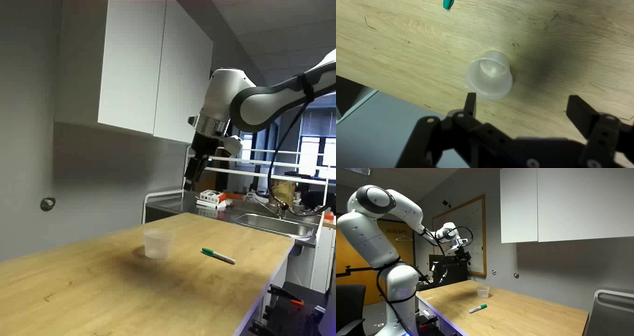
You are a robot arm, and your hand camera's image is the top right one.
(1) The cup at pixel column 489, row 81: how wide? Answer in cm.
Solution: 12
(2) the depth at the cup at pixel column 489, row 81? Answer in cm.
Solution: 47
